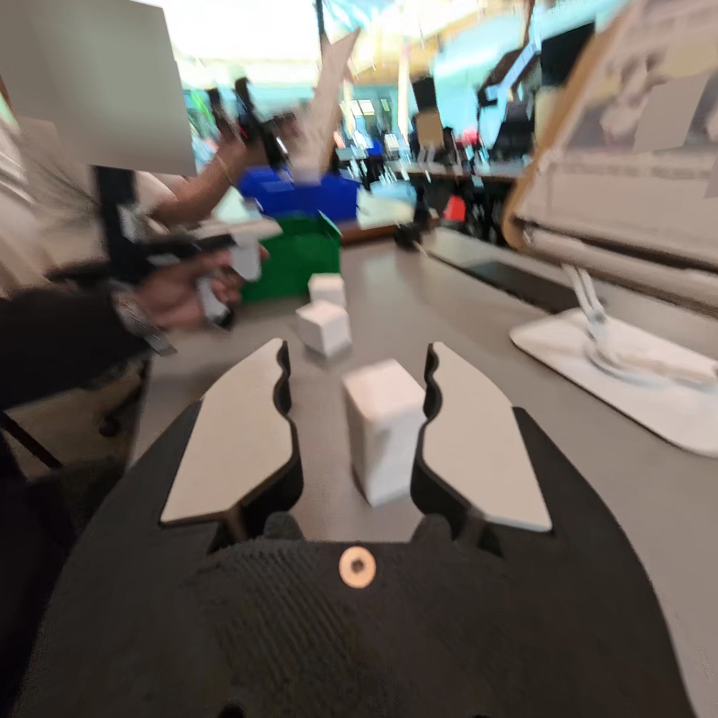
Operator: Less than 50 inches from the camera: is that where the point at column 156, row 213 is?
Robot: yes
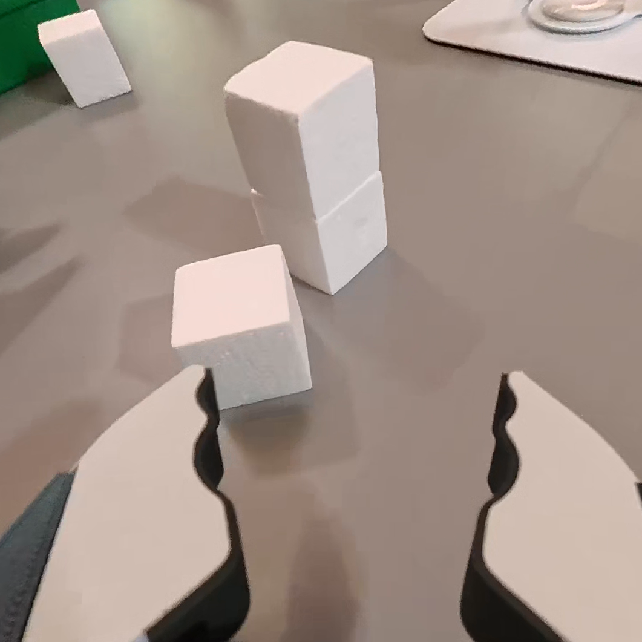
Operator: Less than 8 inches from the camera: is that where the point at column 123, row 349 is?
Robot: no
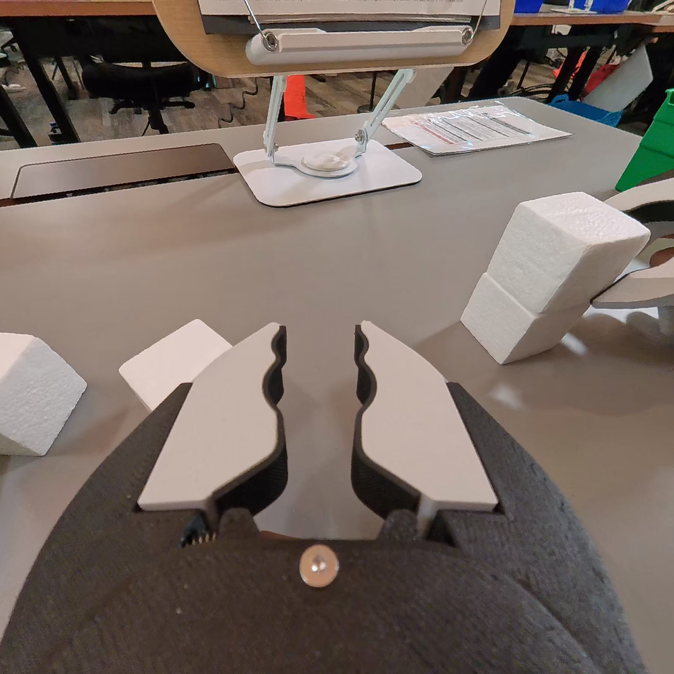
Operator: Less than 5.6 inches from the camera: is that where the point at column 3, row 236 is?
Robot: no
